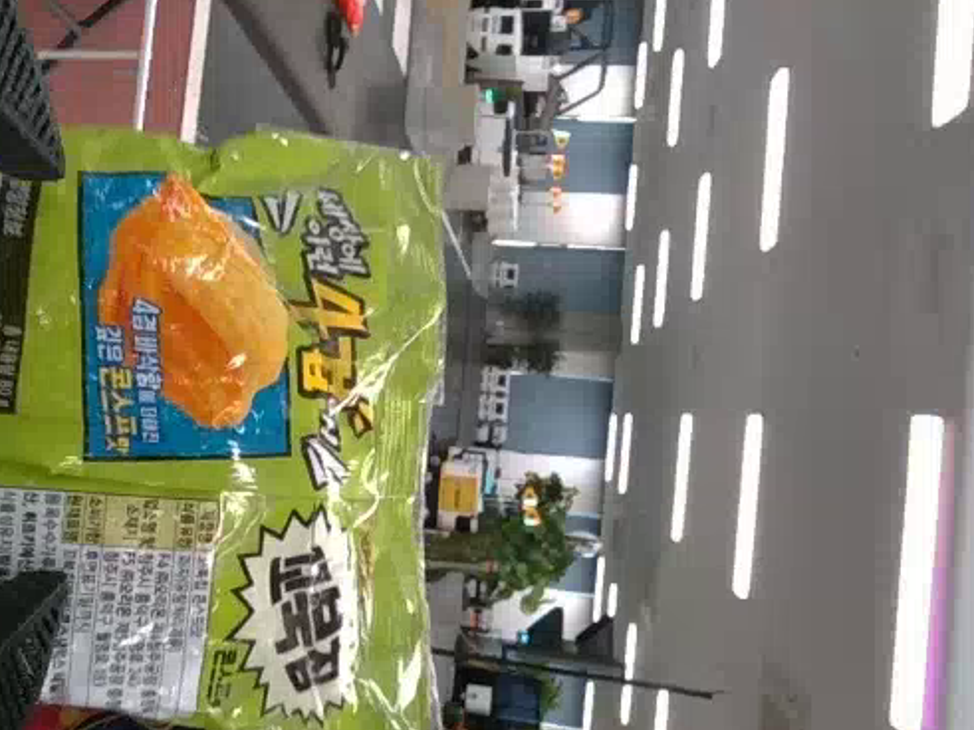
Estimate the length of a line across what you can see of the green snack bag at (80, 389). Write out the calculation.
Real size ~ 13.3 cm
Opposite edges: (60, 700), (98, 130)
Size in the image = sqrt((98 - 60)**2 + (700 - 130)**2) = 571 px
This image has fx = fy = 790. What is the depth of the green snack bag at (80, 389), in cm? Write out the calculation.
Depth = focal length * real size / size in the image = 790 * 13.3 / 571 = 18.4 cm
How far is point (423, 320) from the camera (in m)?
0.212
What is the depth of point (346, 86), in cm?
151.8
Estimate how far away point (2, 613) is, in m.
0.137
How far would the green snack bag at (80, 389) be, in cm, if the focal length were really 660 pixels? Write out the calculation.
Depth = focal length * real size / size in the image = 660 * 13.3 / 571 = 15.4 cm
